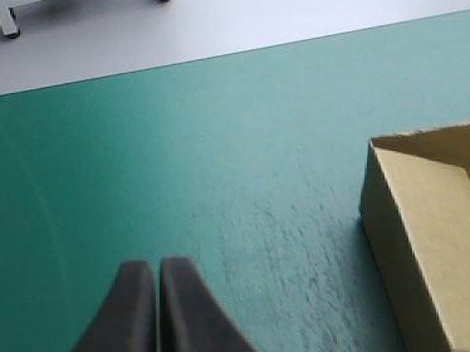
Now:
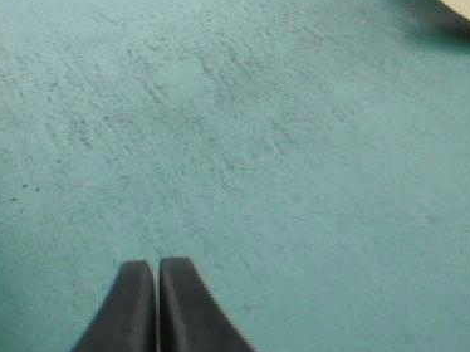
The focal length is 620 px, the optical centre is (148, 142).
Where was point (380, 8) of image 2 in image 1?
out of view
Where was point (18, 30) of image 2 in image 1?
[286, 194]
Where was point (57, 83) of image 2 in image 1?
[316, 280]
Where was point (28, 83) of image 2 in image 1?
[290, 270]
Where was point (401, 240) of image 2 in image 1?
out of view
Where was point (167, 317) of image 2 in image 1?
on the gripper
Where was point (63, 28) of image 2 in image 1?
[328, 204]
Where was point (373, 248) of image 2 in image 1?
out of view
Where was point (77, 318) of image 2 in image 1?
out of view
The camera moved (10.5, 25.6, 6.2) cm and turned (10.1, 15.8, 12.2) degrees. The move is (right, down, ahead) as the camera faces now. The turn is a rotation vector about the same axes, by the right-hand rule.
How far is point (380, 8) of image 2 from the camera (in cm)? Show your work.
Same point in image 1: out of view, so can't triangulate
Estimated depth ≈ 53.4 cm
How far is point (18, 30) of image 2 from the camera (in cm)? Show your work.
Same point in image 1: (286, 194)
Lens distortion: small
Corrected for the turn = (286, 194) rotated by (-10.1, -15.8, -12.2) degrees = (135, 291)
Parallax in y = 291 - 30 = 261 px
Pixels from centre = 291 - 142 = 149 px
Depth = (focal length · move down - pixels from centre · move ahead) / parallax = (620 · 25.6 - 149 · 6.2) / 261 = (15872 - 923.8) / 261 = 14948.2 / 261 = 57.3 cm
